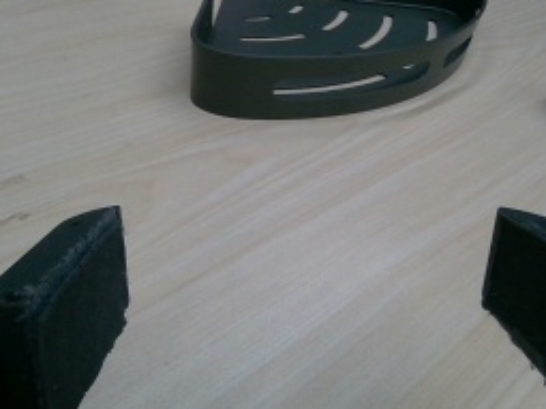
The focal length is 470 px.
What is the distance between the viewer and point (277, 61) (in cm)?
26.2

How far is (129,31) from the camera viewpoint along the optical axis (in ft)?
1.161

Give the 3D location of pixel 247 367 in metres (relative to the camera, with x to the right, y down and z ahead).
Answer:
(-0.009, 0.059, 0.167)

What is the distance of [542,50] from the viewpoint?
40.6 cm

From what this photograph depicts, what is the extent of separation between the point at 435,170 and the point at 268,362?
15.3 cm

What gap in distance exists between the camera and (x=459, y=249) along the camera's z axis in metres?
0.220

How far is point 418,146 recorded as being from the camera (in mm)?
279

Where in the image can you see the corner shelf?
(326, 48)

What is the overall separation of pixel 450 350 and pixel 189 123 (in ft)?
0.601

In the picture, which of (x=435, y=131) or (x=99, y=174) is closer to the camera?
(x=99, y=174)

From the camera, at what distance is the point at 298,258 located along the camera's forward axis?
0.207 m

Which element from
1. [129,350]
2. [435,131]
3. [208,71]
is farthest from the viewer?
[435,131]

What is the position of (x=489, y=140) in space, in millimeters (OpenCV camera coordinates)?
(135, -40, 292)

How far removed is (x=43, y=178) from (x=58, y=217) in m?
0.030

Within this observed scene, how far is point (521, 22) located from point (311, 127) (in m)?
0.303

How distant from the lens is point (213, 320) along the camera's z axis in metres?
0.180

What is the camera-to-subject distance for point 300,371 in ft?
0.550

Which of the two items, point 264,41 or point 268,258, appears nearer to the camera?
point 268,258
